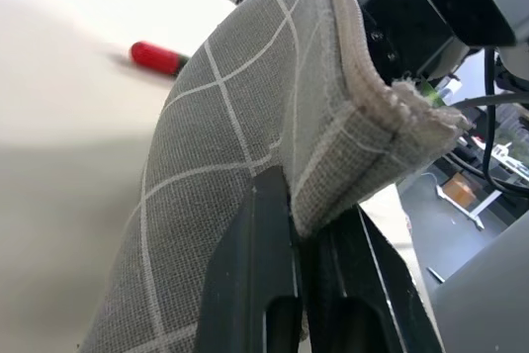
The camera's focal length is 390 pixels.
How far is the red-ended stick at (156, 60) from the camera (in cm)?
29.2
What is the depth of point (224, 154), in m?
0.112
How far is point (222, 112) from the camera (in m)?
0.123
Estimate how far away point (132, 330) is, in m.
0.085
